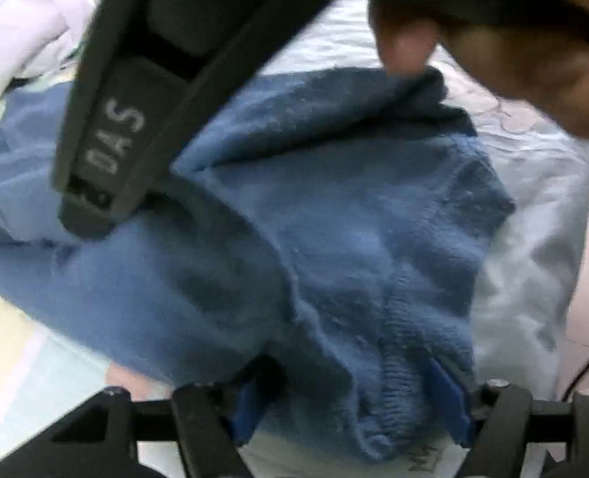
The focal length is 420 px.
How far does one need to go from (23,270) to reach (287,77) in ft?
0.715

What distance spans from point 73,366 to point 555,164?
30.5 cm

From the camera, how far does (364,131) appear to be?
25.5cm

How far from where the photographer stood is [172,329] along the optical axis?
0.606 feet

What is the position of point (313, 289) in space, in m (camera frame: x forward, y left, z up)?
(0.193, -0.008, -0.023)

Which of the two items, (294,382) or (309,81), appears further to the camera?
(309,81)

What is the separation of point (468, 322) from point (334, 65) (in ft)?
0.801

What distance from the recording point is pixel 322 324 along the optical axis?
0.591 feet

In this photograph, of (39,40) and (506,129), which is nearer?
(506,129)

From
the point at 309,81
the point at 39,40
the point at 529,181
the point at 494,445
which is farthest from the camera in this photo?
the point at 39,40

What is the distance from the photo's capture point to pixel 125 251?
20.4 cm

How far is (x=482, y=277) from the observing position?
7.28 inches

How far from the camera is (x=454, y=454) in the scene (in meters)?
0.143

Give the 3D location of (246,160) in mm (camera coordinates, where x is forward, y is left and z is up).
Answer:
(265, 31, 50)

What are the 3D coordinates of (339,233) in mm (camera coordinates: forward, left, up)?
(213, -22, 3)

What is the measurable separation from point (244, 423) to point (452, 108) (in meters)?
0.220

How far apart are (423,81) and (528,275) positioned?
0.430ft

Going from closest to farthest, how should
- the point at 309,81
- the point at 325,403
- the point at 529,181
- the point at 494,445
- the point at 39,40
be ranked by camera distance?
the point at 494,445, the point at 325,403, the point at 529,181, the point at 309,81, the point at 39,40

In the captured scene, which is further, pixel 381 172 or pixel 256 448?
pixel 381 172

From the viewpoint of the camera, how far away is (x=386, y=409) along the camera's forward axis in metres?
0.153

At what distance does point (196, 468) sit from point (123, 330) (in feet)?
0.478

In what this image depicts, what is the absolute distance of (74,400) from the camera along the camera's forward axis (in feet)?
0.636

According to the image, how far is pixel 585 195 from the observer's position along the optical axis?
0.205 metres
